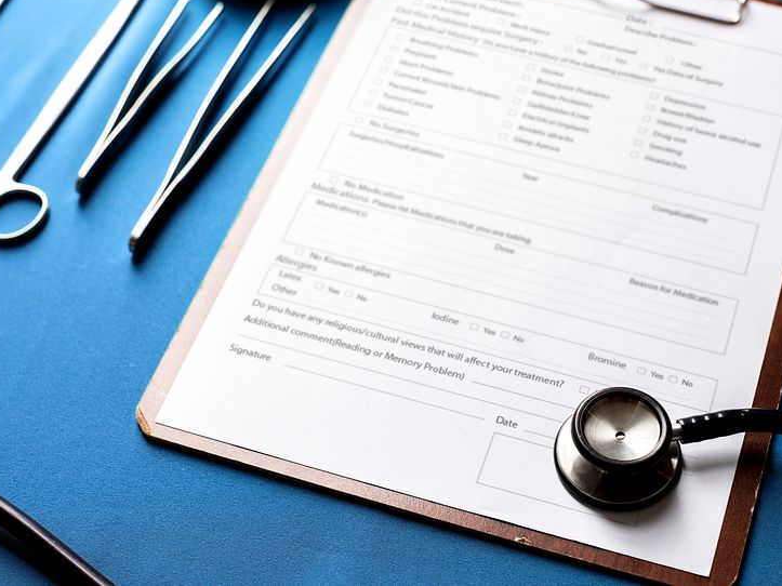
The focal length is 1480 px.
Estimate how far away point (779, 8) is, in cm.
67.7
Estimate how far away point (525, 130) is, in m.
0.64
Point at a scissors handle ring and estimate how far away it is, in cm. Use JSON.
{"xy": [4, 197], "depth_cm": 63.1}
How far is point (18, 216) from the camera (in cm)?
62.6
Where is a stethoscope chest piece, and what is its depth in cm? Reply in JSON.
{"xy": [618, 451], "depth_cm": 53.6}
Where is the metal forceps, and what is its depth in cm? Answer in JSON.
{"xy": [38, 131], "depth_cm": 64.5}
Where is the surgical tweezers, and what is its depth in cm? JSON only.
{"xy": [221, 127], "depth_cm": 63.9}
